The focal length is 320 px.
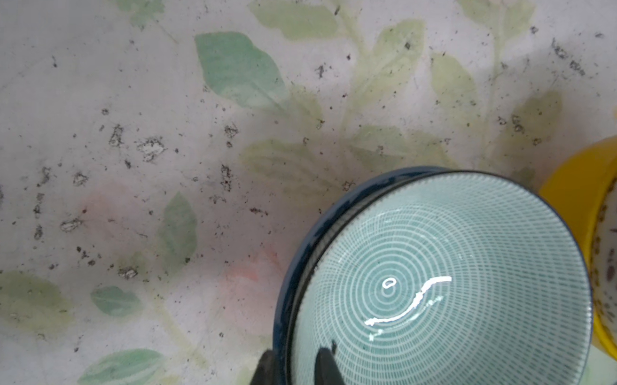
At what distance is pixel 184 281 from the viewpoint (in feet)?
0.508

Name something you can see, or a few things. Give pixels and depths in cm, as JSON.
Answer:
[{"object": "yellow bowl", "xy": [575, 192], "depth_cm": 15.2}, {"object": "teal bowl", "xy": [439, 323], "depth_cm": 15.2}]

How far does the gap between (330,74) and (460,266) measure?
0.108 m

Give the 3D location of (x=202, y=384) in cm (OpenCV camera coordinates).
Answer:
(-5.4, 9.1, 16.0)

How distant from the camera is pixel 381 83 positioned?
0.174m

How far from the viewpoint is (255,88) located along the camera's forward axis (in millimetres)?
157

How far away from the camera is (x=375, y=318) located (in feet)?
0.506

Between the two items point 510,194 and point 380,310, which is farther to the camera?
point 380,310

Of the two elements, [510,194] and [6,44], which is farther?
[6,44]

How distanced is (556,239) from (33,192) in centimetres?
21.1

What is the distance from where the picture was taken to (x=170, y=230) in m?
0.152

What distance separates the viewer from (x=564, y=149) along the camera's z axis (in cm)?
20.8

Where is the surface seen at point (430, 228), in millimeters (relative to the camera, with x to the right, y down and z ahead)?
(54, 15, 143)

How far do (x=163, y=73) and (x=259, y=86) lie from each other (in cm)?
4.5

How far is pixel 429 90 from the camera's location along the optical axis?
0.594 ft

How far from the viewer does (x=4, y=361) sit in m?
0.138

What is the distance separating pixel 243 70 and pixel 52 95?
0.279 feet
